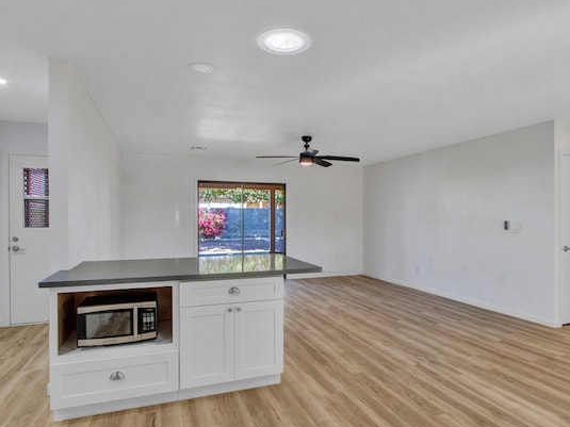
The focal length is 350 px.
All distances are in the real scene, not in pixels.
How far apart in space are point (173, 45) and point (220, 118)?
1809 mm

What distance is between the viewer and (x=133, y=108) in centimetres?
371

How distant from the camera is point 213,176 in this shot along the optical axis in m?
6.95

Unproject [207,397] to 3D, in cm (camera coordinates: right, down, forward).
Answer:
(-55, 131, 254)

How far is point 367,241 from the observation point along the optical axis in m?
7.82

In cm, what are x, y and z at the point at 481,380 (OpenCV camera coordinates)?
(154, 131, 272)

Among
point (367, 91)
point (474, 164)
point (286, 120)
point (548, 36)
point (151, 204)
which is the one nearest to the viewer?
point (548, 36)

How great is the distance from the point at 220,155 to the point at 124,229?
2.16 meters

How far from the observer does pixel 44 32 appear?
2.18 m

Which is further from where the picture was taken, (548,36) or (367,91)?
(367,91)

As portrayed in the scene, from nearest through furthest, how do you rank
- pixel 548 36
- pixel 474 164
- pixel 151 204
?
pixel 548 36 → pixel 474 164 → pixel 151 204

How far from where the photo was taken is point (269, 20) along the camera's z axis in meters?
2.01

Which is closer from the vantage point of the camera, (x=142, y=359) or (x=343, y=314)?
(x=142, y=359)

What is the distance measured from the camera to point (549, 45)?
223 cm

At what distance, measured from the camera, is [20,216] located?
4.35 metres

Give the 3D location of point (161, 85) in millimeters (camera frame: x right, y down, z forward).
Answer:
(-1058, -1100, 3066)

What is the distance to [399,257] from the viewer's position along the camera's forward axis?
22.2 ft

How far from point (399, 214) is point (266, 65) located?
4885 millimetres

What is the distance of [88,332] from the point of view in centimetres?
233

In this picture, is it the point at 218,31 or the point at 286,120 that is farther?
the point at 286,120

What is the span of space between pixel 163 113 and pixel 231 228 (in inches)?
138

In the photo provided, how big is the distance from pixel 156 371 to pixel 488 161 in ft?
15.8

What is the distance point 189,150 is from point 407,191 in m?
4.03
